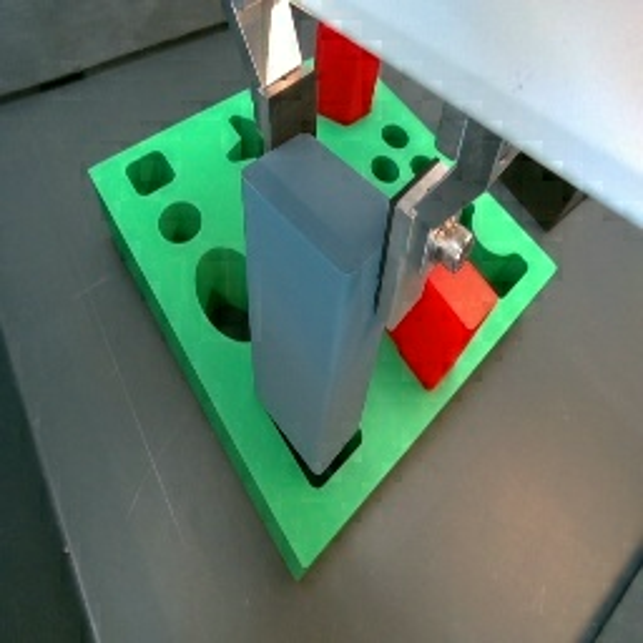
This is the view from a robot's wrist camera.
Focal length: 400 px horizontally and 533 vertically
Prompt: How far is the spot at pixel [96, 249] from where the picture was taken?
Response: About 29.1 cm from the camera.

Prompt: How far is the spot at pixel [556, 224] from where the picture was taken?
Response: About 36.1 cm from the camera.

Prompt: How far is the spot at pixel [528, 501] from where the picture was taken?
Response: About 25.4 cm from the camera.

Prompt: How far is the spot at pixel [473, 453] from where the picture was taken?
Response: About 26.3 cm from the camera.

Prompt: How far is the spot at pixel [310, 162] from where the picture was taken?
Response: About 13.2 cm from the camera.

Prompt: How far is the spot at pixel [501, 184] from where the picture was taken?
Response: About 37.7 cm from the camera.

